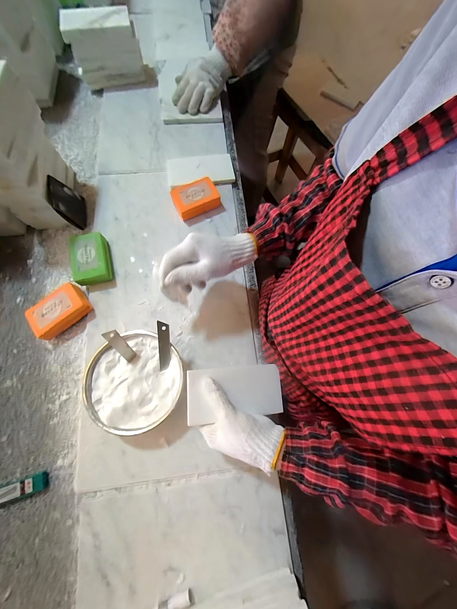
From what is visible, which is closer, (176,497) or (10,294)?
(176,497)

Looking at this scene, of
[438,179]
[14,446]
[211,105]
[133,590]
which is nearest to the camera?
[438,179]

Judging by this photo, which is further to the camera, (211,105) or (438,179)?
(211,105)

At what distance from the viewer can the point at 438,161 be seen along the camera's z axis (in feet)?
0.47

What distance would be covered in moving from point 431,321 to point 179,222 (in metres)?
0.44

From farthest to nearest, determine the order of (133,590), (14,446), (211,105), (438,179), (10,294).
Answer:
(211,105)
(10,294)
(14,446)
(133,590)
(438,179)

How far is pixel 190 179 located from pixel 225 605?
71.5 centimetres

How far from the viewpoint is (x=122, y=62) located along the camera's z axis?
1.874 ft

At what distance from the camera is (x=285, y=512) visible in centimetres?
33.7

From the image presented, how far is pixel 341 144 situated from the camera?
0.27 meters

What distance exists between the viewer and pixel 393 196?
16.1 cm

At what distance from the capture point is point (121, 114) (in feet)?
1.91

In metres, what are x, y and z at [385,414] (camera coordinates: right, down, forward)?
(0.116, 0.081, 0.159)

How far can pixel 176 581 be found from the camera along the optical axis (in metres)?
0.30

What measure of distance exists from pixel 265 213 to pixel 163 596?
564 millimetres

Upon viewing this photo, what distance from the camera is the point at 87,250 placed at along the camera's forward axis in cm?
40.9

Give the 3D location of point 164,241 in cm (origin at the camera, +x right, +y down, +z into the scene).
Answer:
(-13.6, -13.2, 45.2)

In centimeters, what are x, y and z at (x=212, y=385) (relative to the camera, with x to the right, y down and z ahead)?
(-2.2, 11.5, 30.6)

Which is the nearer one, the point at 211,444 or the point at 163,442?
the point at 211,444

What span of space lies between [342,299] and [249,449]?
0.22 meters

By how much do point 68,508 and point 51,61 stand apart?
40.40 inches

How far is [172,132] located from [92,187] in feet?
0.80

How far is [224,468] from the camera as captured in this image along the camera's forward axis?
345 mm
